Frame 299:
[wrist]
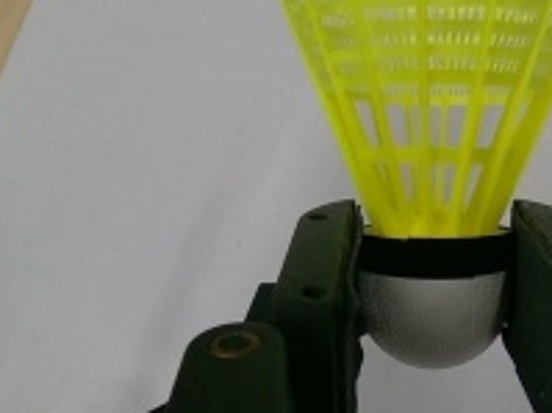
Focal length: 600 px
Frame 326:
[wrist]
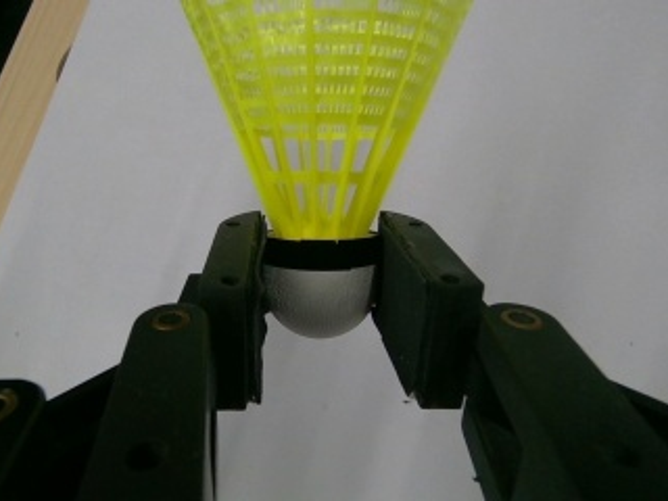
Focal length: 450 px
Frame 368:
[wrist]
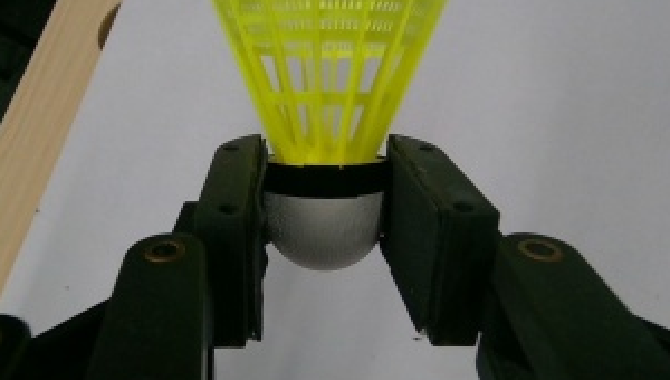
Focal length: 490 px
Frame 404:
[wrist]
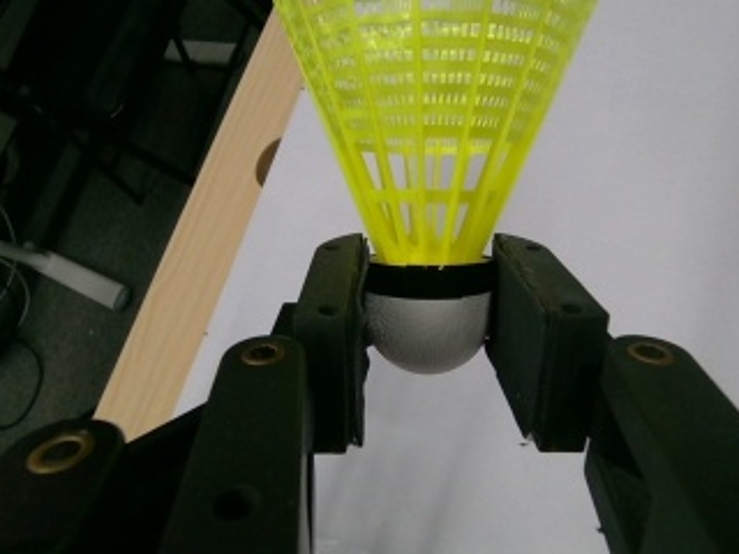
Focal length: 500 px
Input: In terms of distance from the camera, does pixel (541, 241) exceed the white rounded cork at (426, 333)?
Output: yes
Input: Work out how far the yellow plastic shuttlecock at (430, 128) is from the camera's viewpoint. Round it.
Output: 7 cm
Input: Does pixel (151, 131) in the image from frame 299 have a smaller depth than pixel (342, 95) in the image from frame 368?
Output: no
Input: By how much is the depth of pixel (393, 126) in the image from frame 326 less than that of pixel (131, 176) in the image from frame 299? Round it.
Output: 17 cm
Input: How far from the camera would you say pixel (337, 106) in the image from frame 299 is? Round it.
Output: 8 cm
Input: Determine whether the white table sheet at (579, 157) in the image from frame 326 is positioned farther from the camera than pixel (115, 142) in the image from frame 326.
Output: no
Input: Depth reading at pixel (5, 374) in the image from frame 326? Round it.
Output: 24 cm
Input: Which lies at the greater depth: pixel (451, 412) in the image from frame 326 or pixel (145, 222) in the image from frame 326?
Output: pixel (145, 222) in the image from frame 326
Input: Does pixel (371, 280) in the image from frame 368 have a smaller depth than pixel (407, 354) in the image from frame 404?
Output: no
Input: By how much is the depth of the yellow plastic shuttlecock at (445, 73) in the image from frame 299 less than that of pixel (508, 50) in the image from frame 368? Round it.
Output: 18 cm
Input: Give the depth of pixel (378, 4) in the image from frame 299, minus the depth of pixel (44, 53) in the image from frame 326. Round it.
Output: -25 cm
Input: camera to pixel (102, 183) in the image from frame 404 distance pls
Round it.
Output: 154 cm
